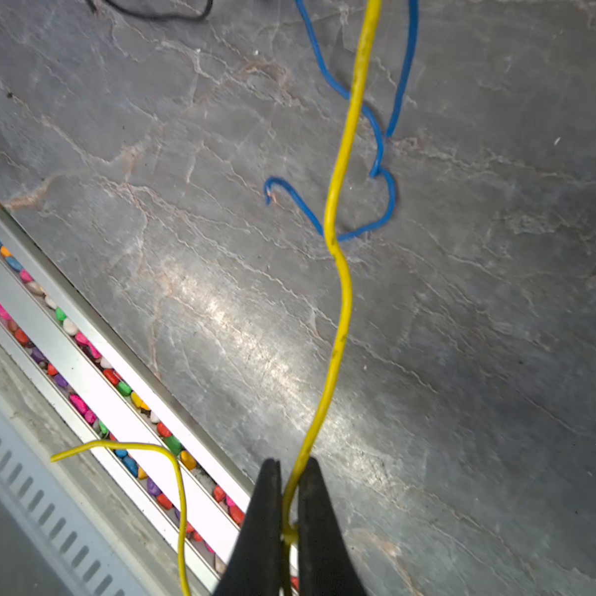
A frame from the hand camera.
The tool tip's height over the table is 0.082 m.
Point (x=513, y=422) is 0.000 m above the table.
